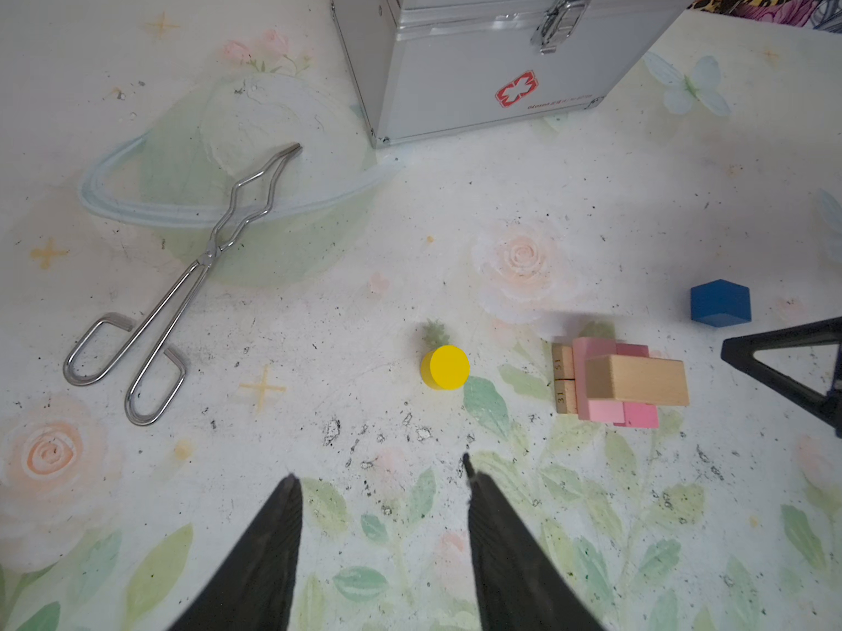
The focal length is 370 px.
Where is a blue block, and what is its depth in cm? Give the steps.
Location: (722, 304)
Edge pixels: (718, 280), (721, 327)
Span in the image = sqrt((721 - 718)**2 + (327 - 280)**2) = 47 px
True span ~ 4.1 cm
Distance = focal length * true span / span in the image = 370 * 4.1 / 47 = 32.3 cm
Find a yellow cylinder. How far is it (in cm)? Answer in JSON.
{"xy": [446, 367], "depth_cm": 27.0}
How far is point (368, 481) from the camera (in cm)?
27.1
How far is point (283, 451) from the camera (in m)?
0.27
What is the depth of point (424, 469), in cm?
27.9
